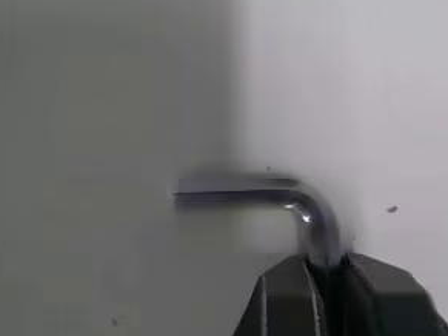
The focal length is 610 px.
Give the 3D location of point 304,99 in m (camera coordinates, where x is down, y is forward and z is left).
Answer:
(-0.012, 0.108, -0.014)

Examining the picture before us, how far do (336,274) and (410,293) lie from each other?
0.070 ft

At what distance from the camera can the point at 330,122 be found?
0.352 ft

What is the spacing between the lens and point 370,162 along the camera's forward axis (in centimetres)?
10.7

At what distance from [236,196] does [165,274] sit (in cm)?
1.8

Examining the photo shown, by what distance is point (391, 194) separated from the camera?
10.6cm

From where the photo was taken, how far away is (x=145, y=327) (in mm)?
97

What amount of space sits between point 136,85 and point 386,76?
0.145 ft

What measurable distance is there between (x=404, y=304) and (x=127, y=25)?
6.6 centimetres

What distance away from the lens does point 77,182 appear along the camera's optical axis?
0.101 meters

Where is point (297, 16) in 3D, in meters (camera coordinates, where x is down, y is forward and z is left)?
(-0.027, 0.111, -0.013)

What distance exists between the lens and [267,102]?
0.107 m

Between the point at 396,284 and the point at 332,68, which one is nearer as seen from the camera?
the point at 396,284

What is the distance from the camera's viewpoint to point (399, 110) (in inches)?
4.29

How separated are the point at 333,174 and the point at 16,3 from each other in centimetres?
6.2

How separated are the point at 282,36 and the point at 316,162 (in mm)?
23

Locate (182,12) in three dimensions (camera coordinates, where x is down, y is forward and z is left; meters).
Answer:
(-0.027, 0.109, 0.007)

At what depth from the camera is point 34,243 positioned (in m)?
0.098

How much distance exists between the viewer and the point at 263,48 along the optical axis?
0.358ft
